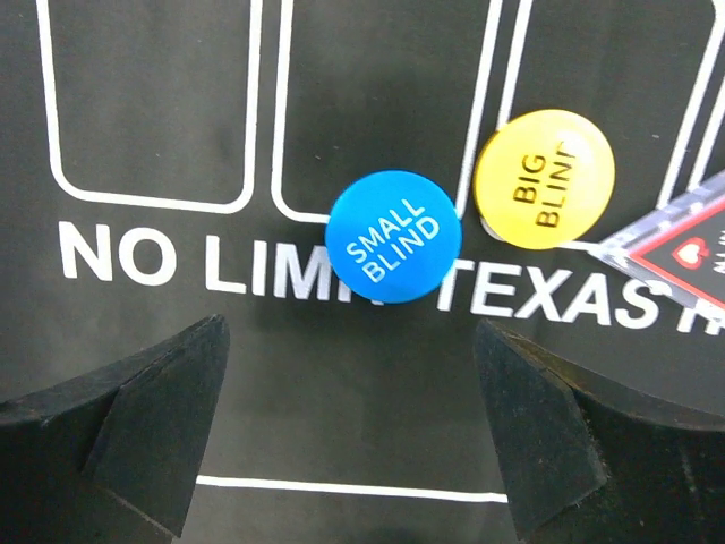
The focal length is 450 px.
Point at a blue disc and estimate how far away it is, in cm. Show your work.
Location: (393, 237)
Edges: (355, 291), (429, 180)
Apparent size = sqrt((429 - 355)^2 + (291 - 180)^2) = 133 px
Real size ≈ 4.9 cm
Depth = focal length * real size / apparent size = 450 * 4.9 / 133 = 16.6 cm
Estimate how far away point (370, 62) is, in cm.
15.1
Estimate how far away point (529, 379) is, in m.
0.102
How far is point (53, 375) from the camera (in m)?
0.184
